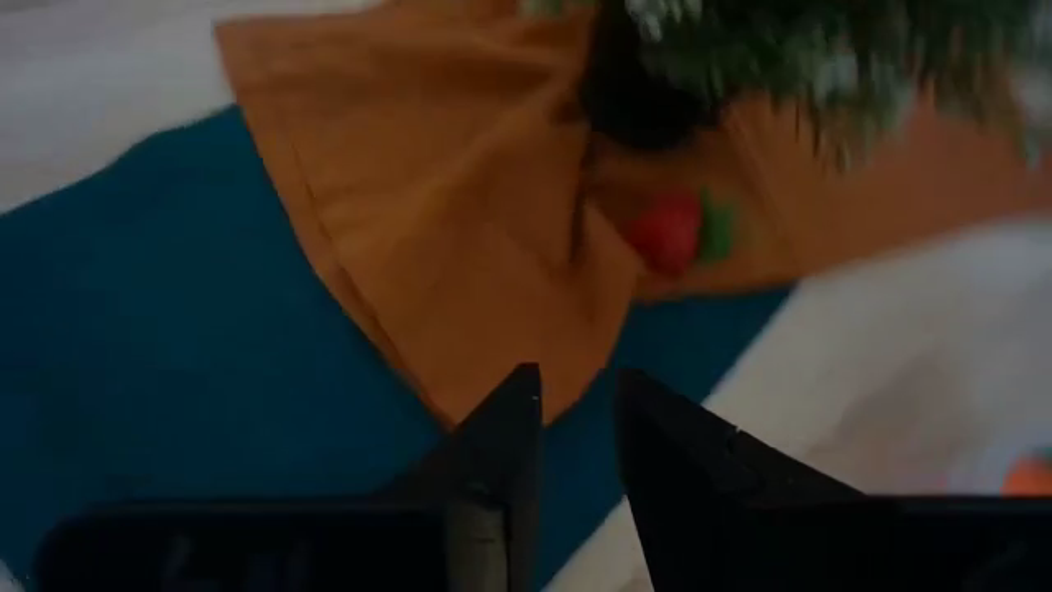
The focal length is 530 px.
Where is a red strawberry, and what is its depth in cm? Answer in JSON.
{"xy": [663, 231], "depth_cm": 22.3}
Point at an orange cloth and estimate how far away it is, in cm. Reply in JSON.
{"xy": [418, 124], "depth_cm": 24.0}
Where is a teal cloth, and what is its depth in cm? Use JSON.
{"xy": [199, 385], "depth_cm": 18.8}
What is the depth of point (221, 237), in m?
0.21
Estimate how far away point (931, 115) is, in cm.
31.3
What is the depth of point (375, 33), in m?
0.25
